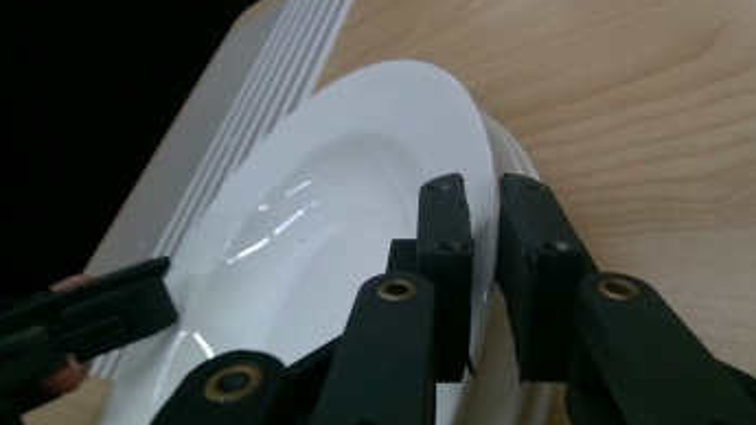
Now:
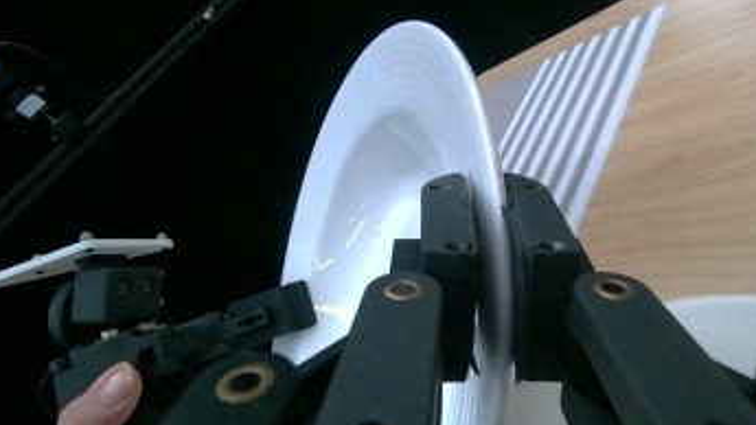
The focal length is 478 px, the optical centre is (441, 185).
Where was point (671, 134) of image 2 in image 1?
[369, 32]
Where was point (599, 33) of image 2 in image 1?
out of view
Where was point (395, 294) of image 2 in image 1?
on the gripper
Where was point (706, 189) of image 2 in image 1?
hidden
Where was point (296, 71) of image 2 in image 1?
[37, 19]
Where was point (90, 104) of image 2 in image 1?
out of view
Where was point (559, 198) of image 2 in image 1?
[292, 98]
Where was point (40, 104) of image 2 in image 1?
out of view
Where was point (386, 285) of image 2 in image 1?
on the gripper
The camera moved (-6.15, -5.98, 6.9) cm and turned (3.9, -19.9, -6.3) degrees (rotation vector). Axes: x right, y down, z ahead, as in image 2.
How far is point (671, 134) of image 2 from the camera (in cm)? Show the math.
Match in image 1: (369, 32)
Lens distortion: small
Corrected for the turn = (369, 32) rotated by (-3.9, 19.9, 6.3) degrees = (552, 68)
Shift in x = 552 − 671 = -119 px
Pixels from centre = 552 − 441 = 111 px
Depth = (focal length × move right − pixels from centre × move ahead) ÷ shift = (478 × (-6.15) − 111 × 6.9) ÷ (-119) = (-2939.7 − 765.9) ÷ (-119) = -3705.6 ÷ (-119) = 31.1 cm
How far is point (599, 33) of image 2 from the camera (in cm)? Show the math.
Match in image 1: out of view, so can't triangulate
Depth ≈ 48.2 cm
